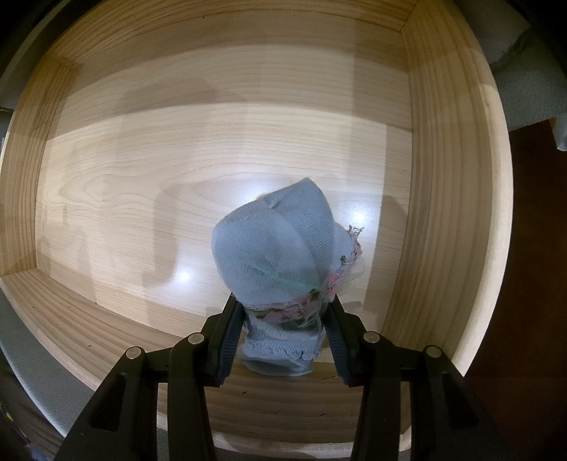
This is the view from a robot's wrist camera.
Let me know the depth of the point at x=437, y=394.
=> Roughly 4.3 centimetres
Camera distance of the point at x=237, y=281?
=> Roughly 8.0 centimetres
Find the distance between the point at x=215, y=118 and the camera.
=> Roughly 11.4 centimetres
